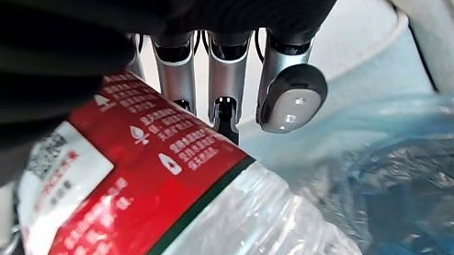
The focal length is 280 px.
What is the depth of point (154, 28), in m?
0.061
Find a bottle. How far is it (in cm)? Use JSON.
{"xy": [158, 231], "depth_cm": 6.7}
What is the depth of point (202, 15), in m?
0.074
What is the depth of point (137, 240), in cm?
6.6
